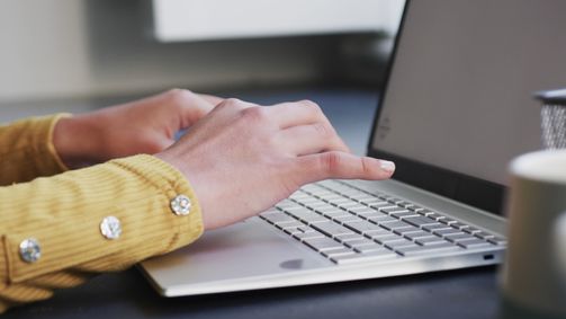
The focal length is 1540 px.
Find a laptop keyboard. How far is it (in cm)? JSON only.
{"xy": [373, 227], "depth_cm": 97.2}
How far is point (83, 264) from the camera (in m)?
0.895
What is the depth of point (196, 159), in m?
0.961
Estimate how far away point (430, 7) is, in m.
1.210
